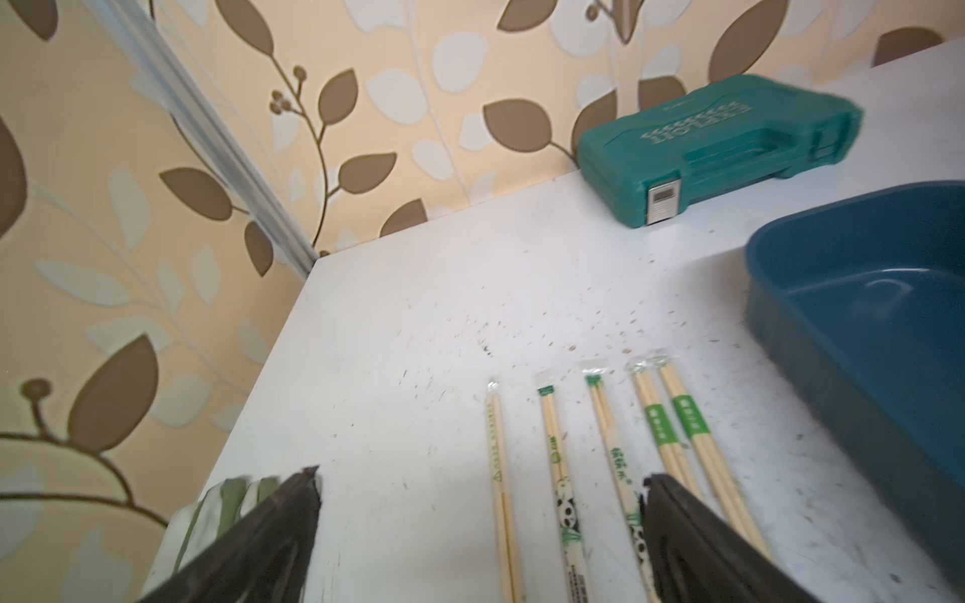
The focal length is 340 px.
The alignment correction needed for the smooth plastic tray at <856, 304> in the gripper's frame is 276 millimetres to the right and 27 millimetres down.
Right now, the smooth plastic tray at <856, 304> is 319 millimetres from the gripper tips.
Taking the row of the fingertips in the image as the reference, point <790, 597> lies below it.
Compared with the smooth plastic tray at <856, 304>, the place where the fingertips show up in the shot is lower.
